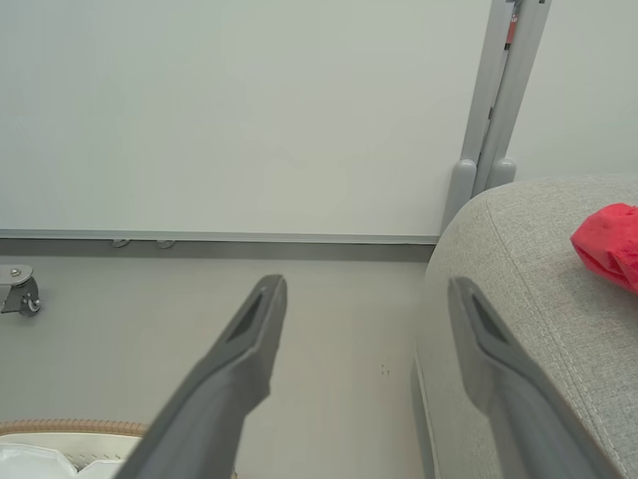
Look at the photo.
The estimated depth of the surface at (607, 107) from the camera is 586 mm.
A string stretched from the surface at (630, 419) to the surface at (607, 107) would measure 563 mm.
Checking the surface at (630, 419) against the surface at (410, 17), the farther from the camera turns out to be the surface at (410, 17).
